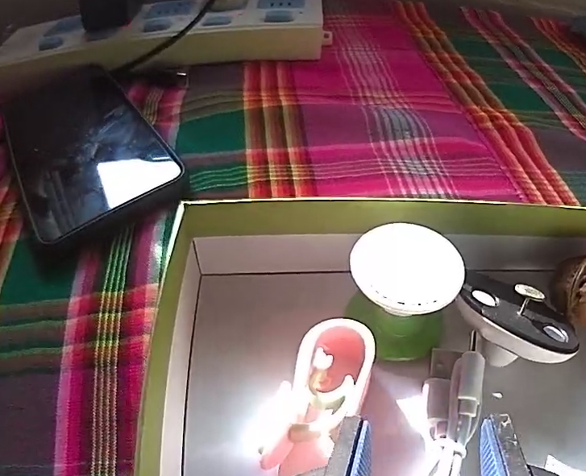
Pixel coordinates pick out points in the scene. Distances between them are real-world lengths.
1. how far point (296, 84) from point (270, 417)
Looks like 206 millimeters.
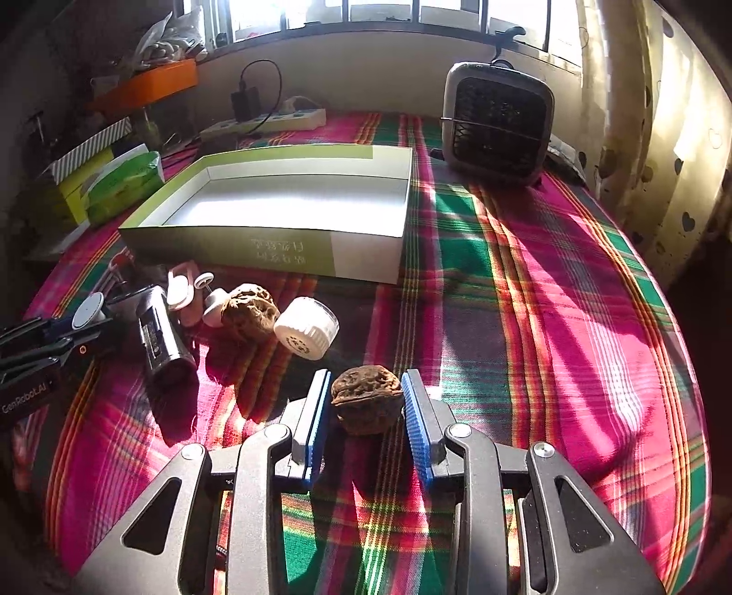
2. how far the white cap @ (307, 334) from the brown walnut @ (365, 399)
Looks like 38 millimeters.
